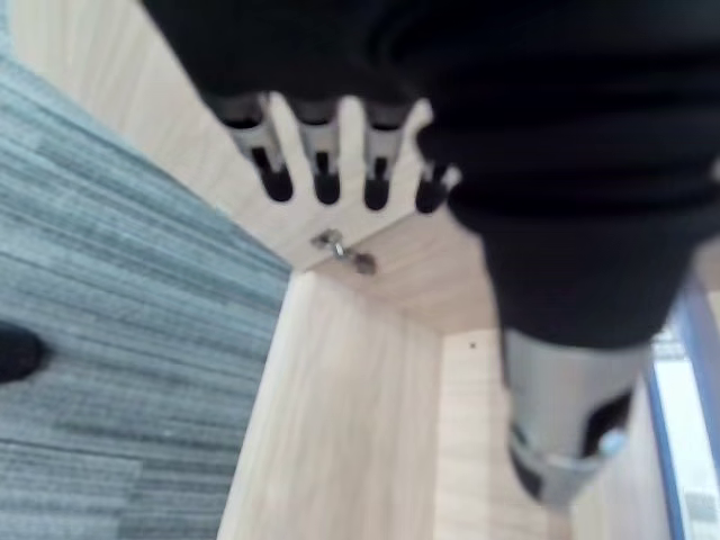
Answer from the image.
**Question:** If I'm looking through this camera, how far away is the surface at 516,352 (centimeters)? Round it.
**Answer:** 5 centimeters.

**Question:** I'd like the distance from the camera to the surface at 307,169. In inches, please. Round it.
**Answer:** 15 inches.

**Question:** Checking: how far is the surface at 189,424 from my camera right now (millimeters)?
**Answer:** 443 millimeters.

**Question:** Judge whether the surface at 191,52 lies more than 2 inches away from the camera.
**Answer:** Yes.

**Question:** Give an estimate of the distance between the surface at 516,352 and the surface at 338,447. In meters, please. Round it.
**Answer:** 0.51 meters.

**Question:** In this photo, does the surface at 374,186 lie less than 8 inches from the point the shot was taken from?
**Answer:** Yes.

